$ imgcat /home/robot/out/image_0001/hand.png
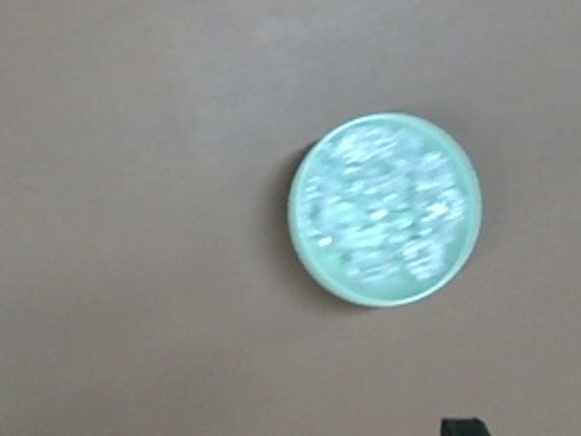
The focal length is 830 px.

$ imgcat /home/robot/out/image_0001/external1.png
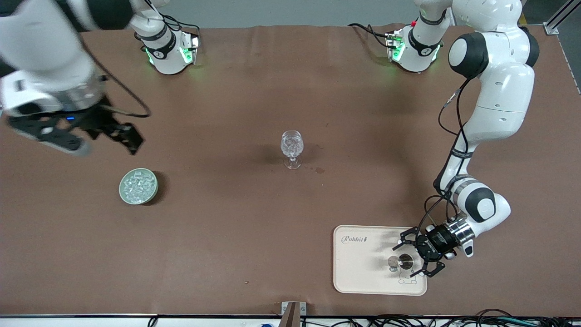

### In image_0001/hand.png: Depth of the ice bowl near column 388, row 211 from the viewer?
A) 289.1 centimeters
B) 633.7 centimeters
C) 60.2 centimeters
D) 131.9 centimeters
C)

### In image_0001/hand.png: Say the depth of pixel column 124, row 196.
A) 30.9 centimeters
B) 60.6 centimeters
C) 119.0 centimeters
B)

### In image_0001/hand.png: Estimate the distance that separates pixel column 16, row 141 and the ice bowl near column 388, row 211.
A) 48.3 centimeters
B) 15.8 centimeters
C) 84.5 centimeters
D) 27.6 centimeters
D)

